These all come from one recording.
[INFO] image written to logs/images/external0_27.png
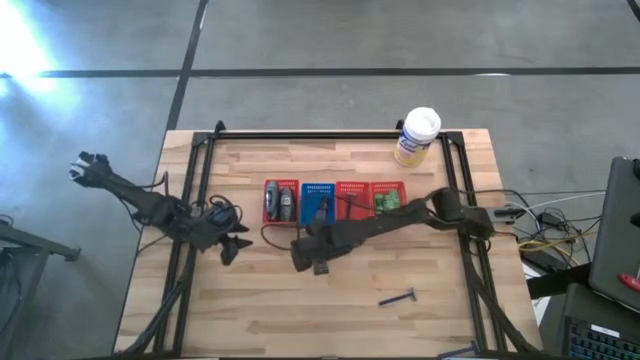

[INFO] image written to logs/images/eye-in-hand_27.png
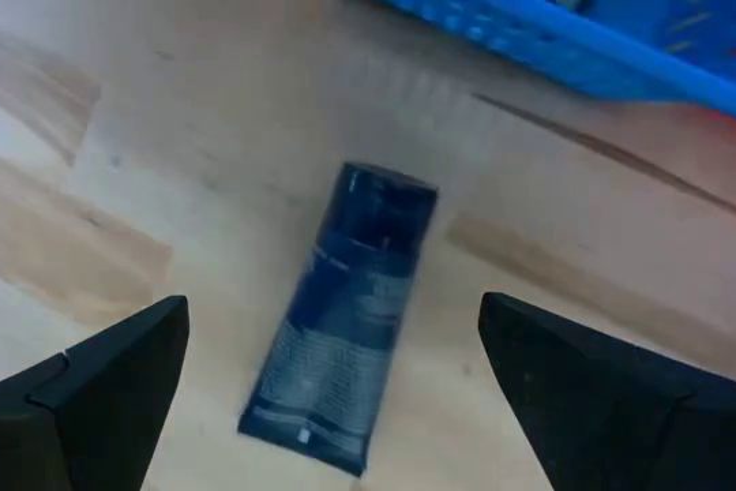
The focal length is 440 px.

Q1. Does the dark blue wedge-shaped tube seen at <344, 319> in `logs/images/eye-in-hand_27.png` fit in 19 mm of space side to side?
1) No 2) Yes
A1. 1) No

